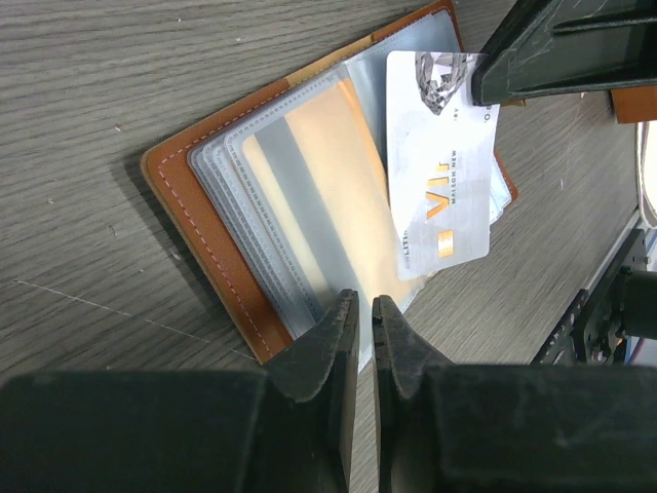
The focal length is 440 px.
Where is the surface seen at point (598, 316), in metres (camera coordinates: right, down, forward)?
(0.229, 0.060, 0.353)

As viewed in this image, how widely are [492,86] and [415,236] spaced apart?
0.064 meters

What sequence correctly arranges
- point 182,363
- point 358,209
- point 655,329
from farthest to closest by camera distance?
point 655,329, point 358,209, point 182,363

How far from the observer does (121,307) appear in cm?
11.9

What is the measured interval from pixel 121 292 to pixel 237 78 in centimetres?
7.0

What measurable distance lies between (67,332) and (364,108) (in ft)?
0.369

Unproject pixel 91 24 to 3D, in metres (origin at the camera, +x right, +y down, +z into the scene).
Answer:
(-0.057, -0.053, 0.112)

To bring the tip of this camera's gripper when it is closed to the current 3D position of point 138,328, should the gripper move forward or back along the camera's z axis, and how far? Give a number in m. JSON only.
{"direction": "back", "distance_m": 0.026}

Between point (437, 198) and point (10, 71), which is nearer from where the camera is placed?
point (10, 71)

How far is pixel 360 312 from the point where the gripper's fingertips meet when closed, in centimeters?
0.8

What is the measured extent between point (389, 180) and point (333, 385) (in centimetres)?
10.2

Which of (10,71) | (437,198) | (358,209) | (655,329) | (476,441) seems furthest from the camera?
(655,329)

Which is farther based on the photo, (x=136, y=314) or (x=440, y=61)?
(x=440, y=61)

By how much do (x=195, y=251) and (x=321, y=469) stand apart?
0.248ft

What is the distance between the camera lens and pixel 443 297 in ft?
0.709

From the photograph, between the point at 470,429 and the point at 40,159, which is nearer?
the point at 470,429

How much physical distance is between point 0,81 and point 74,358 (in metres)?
0.064

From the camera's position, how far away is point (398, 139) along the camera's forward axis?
16.3 cm

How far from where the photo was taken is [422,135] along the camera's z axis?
0.167 meters

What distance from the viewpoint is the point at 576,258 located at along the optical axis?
13.30 inches

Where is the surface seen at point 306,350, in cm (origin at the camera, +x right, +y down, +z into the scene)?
(-0.4, 2.2, 9.3)

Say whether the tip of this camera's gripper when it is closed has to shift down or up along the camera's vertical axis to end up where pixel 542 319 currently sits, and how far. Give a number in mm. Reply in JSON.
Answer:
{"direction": "down", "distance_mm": 33}

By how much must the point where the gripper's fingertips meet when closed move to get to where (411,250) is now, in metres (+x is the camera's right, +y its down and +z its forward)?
(0.021, -0.017, 0.025)

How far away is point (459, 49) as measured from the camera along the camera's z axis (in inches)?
7.63

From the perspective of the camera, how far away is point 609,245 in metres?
0.398

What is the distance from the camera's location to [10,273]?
4.10 inches

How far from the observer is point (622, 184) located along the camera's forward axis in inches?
16.31
